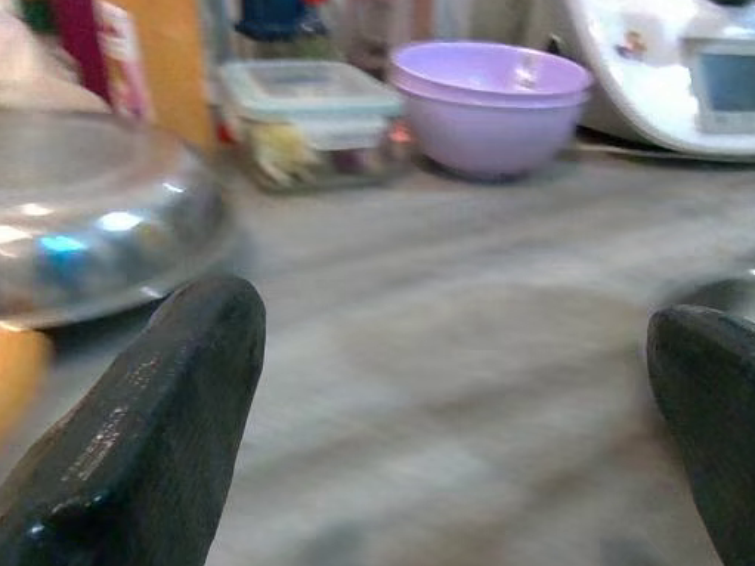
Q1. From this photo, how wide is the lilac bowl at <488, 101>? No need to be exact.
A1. 0.12 m

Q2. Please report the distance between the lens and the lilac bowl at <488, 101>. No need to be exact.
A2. 0.38 m

